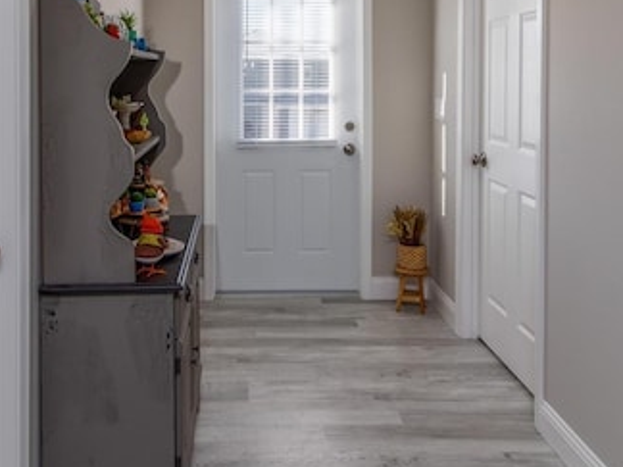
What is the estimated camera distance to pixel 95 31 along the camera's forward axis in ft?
8.33

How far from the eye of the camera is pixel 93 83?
8.39 ft

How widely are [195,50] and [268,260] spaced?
1.36 metres

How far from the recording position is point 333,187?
6.08 metres

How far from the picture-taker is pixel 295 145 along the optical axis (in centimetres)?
604

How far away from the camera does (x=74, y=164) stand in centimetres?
257

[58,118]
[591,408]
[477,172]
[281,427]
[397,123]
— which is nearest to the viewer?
[58,118]

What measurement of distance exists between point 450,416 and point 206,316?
2.12 meters

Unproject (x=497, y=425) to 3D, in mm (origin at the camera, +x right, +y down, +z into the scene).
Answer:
(696, 719, 3661)

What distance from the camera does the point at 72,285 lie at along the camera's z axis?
103 inches

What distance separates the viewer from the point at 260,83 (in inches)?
237

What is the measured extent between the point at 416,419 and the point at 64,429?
5.04 ft

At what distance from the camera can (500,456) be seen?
3.34 m

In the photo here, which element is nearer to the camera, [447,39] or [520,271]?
[520,271]

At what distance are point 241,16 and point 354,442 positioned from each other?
3272 mm

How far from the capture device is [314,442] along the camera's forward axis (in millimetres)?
3504

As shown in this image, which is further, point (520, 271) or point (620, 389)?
point (520, 271)

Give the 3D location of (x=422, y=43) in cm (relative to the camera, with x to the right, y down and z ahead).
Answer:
(65, -112, 571)

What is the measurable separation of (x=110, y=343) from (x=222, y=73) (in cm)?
357

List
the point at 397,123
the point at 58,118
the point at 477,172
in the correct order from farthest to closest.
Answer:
the point at 397,123 > the point at 477,172 > the point at 58,118

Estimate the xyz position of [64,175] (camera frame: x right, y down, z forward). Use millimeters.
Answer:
(-640, -151, 2574)

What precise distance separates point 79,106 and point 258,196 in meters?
3.54

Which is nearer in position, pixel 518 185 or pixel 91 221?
pixel 91 221
